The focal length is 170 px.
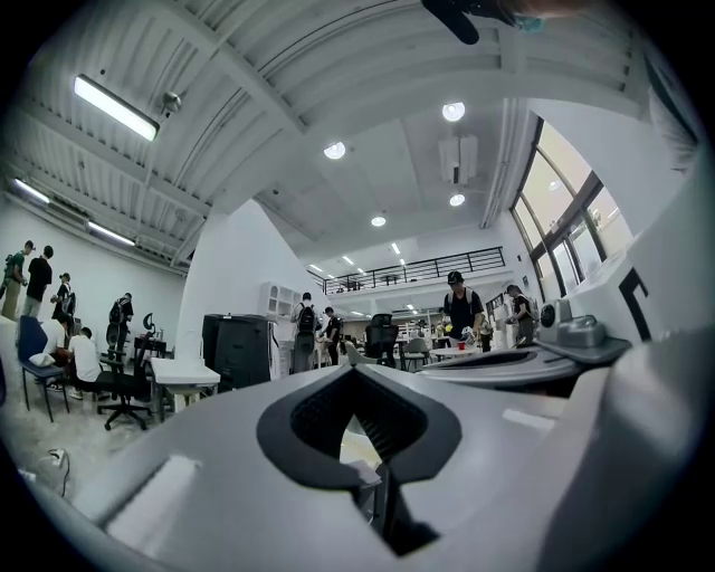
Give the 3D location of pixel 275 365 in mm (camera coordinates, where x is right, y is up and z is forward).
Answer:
(-899, -1008, 1785)

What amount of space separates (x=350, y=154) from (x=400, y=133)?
1.580m

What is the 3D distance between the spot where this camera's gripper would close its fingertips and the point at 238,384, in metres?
1.908

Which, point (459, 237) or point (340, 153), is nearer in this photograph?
point (340, 153)

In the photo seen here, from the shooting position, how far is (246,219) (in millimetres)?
2942

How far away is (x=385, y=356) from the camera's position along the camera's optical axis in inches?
81.07

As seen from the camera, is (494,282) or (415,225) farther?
(415,225)

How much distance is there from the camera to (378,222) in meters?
5.891

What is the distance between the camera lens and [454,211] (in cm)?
584.8

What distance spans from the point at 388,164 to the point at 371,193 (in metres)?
1.324

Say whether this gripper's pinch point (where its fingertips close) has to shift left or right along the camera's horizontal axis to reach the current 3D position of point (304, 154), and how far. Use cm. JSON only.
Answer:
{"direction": "left", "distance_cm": 42.7}

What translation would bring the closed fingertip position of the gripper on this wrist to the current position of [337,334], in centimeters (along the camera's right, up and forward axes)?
(-31.1, -117.9, 367.7)

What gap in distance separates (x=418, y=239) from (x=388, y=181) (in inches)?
111.65

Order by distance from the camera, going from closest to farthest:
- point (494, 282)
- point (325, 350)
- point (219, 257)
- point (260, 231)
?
point (219, 257) < point (260, 231) < point (325, 350) < point (494, 282)

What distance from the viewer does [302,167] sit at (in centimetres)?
468.7

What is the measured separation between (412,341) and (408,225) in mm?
5175

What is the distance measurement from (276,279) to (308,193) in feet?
13.077

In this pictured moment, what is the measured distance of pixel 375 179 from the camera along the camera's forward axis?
5202 mm

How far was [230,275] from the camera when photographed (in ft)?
8.109

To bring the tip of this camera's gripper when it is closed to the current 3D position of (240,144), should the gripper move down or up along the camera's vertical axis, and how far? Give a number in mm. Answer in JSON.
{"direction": "up", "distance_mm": 1463}

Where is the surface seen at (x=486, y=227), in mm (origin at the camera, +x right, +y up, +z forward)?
(5351, 2145, 5424)

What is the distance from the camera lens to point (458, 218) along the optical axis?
5766 millimetres

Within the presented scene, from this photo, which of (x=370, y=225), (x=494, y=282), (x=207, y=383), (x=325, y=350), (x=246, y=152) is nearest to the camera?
(x=207, y=383)

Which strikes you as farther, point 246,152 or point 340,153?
point 340,153

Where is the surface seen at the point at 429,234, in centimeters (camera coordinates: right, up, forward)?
(333.1, 202.0, 661.6)

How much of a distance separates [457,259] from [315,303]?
5.374 meters

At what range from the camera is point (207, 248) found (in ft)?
5.335
